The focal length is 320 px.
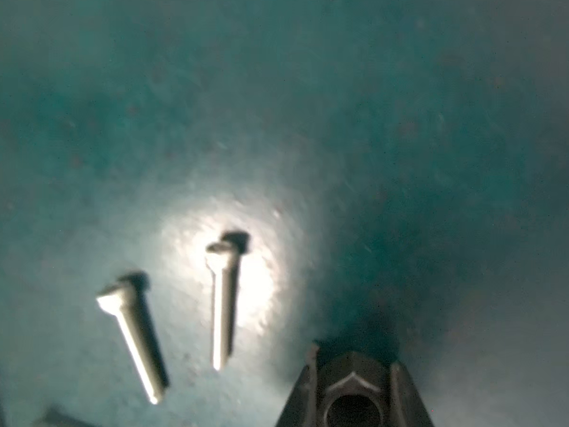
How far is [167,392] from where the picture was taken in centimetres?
11.3

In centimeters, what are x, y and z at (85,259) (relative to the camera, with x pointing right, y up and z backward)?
(-5.6, -1.2, -10.8)

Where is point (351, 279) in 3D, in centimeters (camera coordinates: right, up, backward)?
(2.0, -1.8, -9.1)

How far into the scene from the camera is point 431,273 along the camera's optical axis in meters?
0.085

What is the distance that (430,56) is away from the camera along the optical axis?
7.4 cm

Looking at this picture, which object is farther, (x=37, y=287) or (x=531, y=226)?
(x=37, y=287)

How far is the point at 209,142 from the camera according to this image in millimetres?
92

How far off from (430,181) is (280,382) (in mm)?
73

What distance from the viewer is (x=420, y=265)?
0.085 metres

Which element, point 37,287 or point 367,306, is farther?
point 37,287

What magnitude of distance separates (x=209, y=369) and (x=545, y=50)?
0.415 ft

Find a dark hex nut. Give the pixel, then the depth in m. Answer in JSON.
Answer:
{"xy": [350, 412], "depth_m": 0.090}

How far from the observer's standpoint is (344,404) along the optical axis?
0.300 feet

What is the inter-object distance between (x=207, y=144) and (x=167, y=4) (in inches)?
1.32

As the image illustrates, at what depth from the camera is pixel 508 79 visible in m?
0.070

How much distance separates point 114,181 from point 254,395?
0.238ft

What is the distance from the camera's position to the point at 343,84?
0.080 meters
